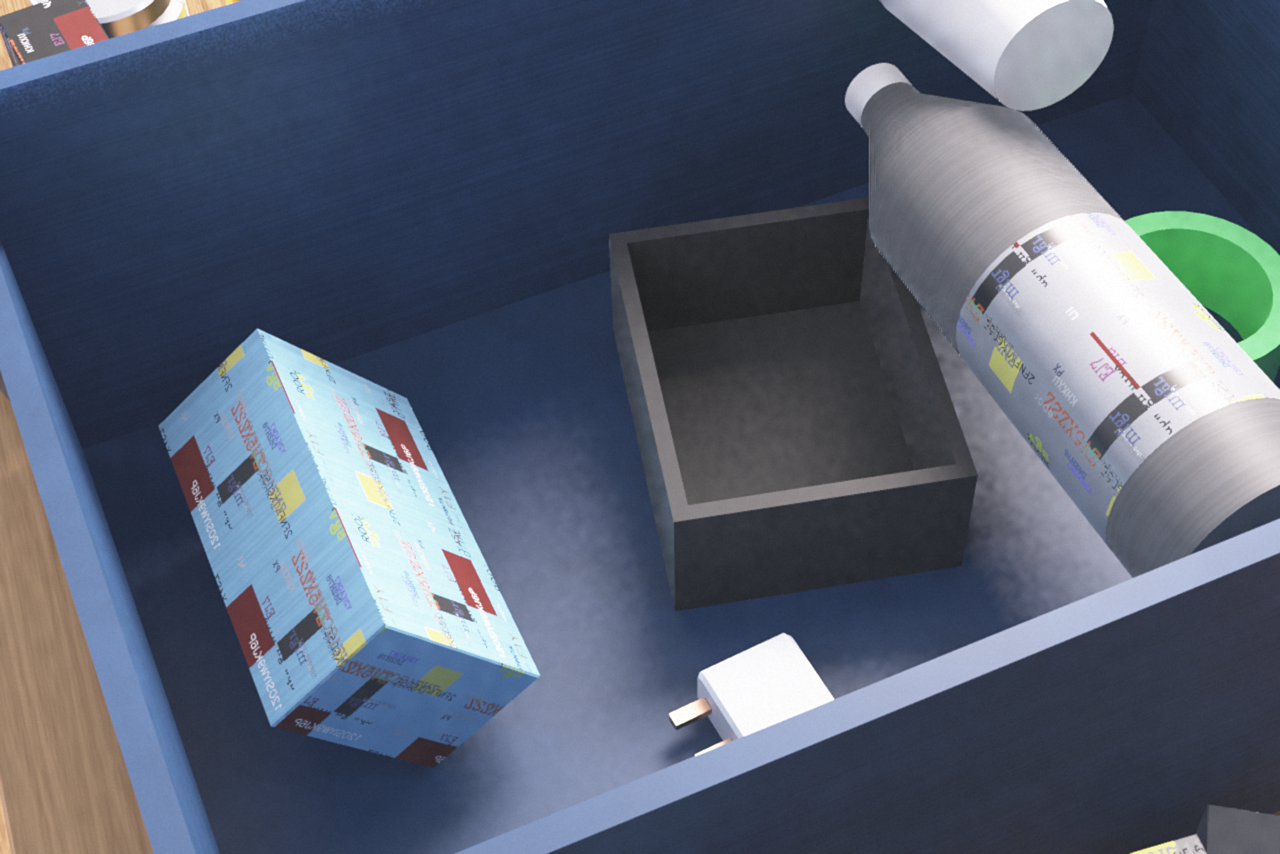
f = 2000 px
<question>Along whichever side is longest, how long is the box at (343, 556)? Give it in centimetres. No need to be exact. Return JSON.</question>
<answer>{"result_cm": 19}</answer>
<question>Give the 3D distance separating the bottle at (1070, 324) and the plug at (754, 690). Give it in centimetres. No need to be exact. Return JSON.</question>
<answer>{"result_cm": 20}</answer>
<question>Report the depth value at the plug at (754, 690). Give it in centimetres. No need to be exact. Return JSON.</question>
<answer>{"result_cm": 82}</answer>
